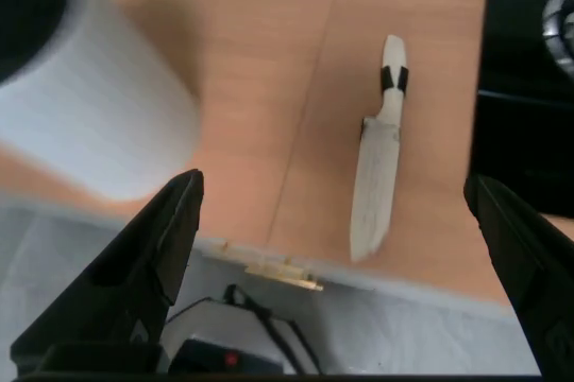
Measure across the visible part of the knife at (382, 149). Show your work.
True size ≈ 4.1 cm
Endpoints: (359, 146), (399, 152)
Size in the image = sqrt((399 - 359)^2 + (152 - 146)^2) = 40 px
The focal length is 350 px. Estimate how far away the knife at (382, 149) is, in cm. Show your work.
Distance = focal length * true size / size in the image = 350 * 4.1 / 40 = 35.9 cm
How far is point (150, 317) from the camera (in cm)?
8.6
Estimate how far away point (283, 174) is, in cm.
36.4
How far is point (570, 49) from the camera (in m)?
0.365
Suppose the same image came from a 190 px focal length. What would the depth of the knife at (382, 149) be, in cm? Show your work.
Distance = focal length * true size / size in the image = 190 * 4.1 / 40 = 19.5 cm
